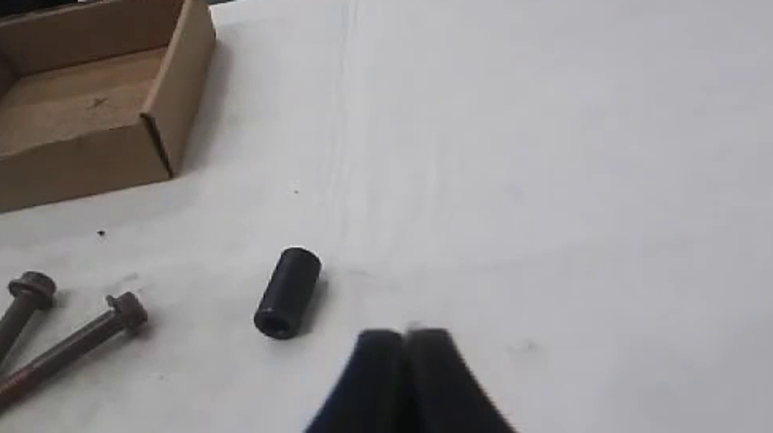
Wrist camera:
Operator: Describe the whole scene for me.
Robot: A white surface holds a short black cylinder lying on its side, with two metal bolts at the lower left. An open cardboard box sits at the upper left, and the dark gripper tips show at the bottom. The right side of the surface is clear.
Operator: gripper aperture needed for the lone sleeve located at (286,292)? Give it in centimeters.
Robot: 2.0
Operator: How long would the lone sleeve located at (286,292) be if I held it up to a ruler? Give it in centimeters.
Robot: 3.8
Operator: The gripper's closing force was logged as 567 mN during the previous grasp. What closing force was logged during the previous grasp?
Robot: 567 mN
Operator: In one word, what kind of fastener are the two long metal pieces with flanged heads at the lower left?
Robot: Bolts
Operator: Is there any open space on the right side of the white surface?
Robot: Yes, it's clear there.
